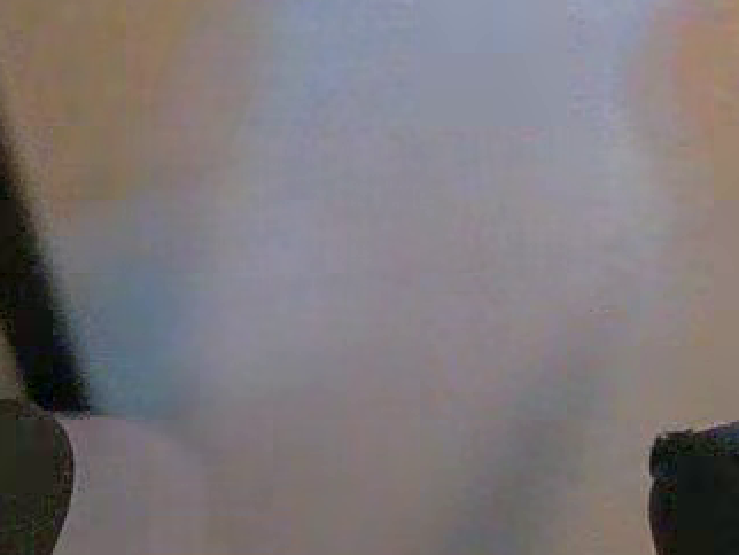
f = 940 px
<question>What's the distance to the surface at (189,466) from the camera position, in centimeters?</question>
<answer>It's roughly 25.5 centimeters from the lens.</answer>
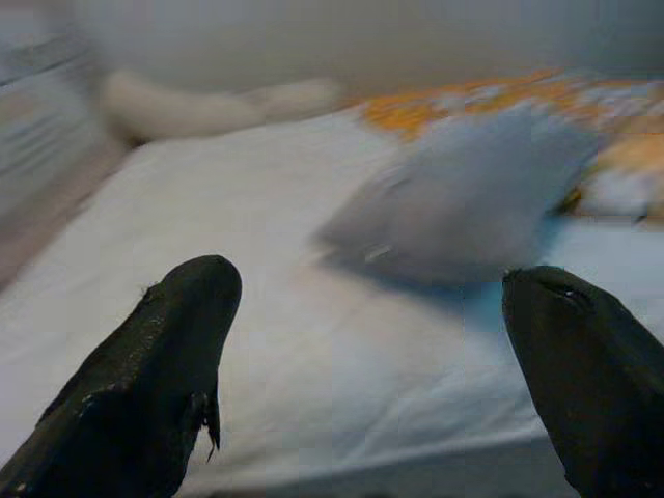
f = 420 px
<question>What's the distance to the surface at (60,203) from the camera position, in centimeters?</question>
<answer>It's roughly 85.6 centimeters from the lens.</answer>
